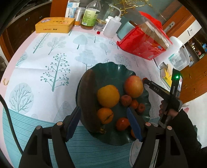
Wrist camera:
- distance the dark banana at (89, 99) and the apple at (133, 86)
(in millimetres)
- Straight line: 123 millimetres.
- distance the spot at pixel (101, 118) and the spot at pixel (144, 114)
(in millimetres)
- Straight line: 162 millimetres.
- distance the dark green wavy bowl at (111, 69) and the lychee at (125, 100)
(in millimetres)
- Straight line: 103 millimetres.
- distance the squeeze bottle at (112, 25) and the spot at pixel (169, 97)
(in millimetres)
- Straight line: 377 millimetres.
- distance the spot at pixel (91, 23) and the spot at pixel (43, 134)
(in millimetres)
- Straight line: 439 millimetres.
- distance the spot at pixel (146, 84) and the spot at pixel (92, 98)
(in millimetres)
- Straight line: 275 millimetres.
